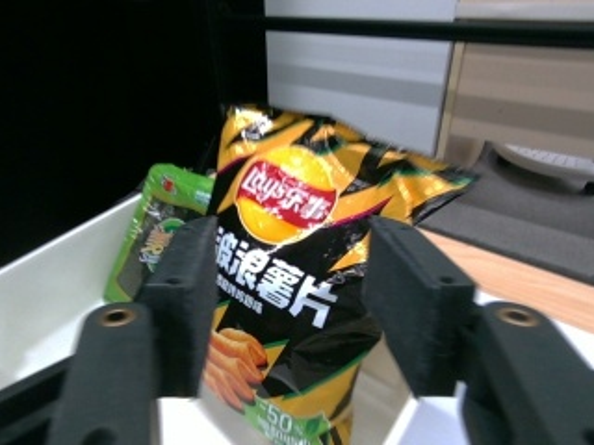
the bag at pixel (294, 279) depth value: 21cm.
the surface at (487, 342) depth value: 7cm.
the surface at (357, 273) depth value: 20cm.
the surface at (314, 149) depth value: 23cm.
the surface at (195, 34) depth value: 138cm.
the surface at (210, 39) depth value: 135cm.
